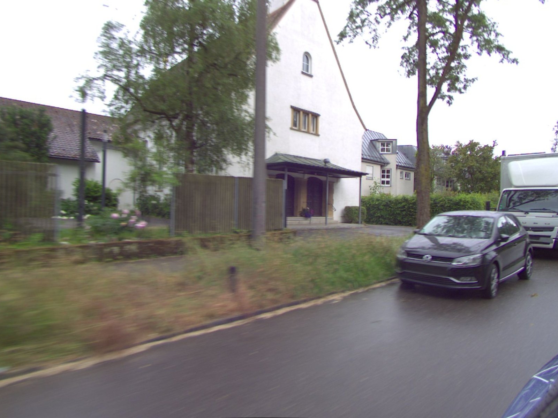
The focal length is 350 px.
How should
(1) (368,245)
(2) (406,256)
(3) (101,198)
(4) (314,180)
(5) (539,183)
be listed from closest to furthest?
(2) (406,256), (1) (368,245), (5) (539,183), (3) (101,198), (4) (314,180)

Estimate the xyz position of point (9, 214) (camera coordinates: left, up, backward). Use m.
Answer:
(5.52, -0.10, -6.88)

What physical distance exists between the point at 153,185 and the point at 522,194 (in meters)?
12.1

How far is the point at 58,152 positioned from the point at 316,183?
48.3 ft

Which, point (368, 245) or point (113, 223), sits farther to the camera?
point (113, 223)

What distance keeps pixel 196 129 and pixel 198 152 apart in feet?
3.17

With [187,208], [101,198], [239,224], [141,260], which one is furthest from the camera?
[101,198]

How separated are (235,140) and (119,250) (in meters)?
5.38

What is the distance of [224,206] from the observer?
995cm

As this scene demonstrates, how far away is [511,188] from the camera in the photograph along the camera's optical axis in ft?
38.0

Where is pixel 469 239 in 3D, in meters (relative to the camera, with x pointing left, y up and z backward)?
(-3.34, -0.52, -6.21)

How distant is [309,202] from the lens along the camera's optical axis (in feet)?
70.0

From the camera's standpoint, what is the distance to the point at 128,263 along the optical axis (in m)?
7.39

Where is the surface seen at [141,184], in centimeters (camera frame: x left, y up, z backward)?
(367, 63, -907)

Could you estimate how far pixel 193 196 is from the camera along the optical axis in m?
9.22

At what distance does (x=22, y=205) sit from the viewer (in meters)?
6.73

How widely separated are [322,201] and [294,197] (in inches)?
98.9

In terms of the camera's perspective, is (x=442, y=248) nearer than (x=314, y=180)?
Yes

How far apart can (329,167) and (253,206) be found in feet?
31.8

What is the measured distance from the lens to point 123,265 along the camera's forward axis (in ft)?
23.3

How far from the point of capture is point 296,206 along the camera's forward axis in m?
20.3

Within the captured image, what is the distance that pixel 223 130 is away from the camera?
12237 mm
